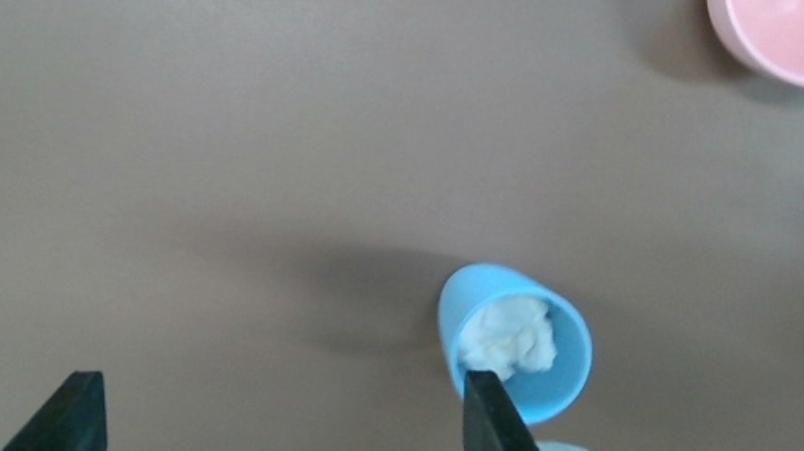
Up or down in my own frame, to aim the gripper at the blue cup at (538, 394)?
down

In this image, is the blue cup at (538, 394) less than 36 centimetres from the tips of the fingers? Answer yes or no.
yes

